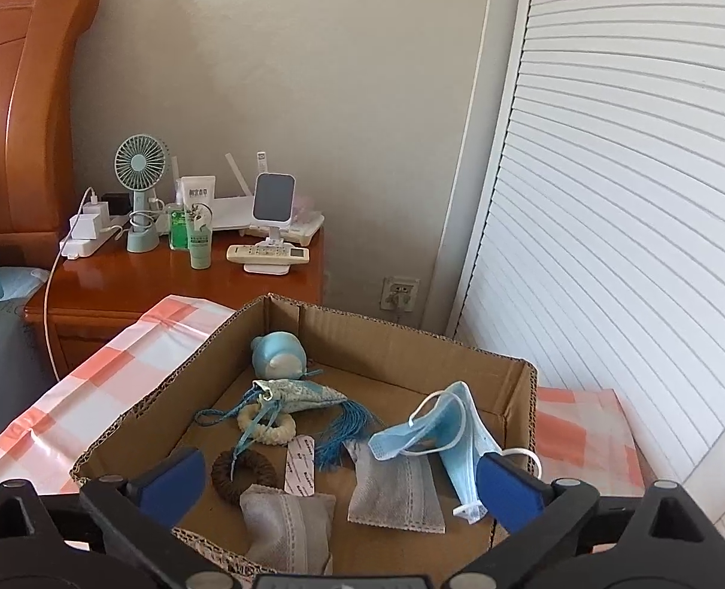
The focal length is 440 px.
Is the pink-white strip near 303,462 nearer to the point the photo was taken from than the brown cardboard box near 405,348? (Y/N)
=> Y
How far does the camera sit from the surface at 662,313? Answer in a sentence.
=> In camera coordinates, the surface at 662,313 has a depth of 39 cm.
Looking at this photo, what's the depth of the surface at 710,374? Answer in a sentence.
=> In this image, the depth of the surface at 710,374 is roughly 31 cm.
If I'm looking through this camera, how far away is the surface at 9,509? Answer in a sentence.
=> Seen from the camera, the surface at 9,509 lies at a depth of 6 cm.
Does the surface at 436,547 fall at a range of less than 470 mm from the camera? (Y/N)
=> Y
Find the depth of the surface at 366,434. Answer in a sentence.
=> The camera sees the surface at 366,434 at a depth of 34 cm.
